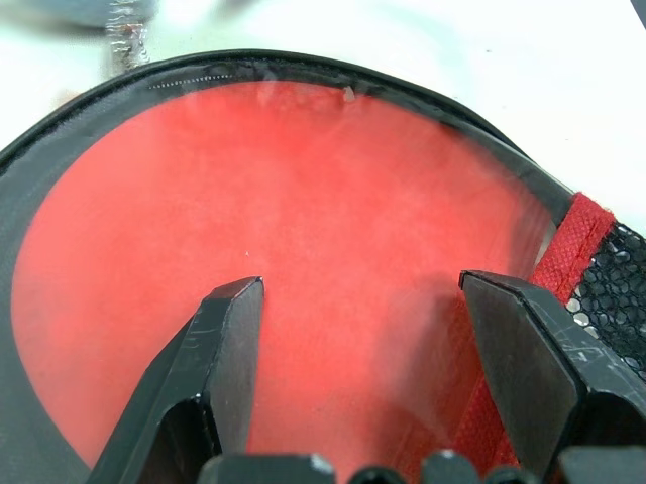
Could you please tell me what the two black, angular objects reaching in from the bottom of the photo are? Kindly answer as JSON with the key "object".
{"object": "gripper jaws"}

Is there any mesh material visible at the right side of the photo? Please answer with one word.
Yes

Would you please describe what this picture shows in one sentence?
Two black gripper jaws are positioned over a rounded red panel with a black border, with red trim and black mesh at the right and a whitish surface behind.

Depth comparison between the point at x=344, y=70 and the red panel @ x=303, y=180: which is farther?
The point at x=344, y=70.

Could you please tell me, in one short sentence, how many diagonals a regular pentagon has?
A regular pentagon has five diagonals.

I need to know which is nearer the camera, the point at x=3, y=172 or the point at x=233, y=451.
The point at x=233, y=451.

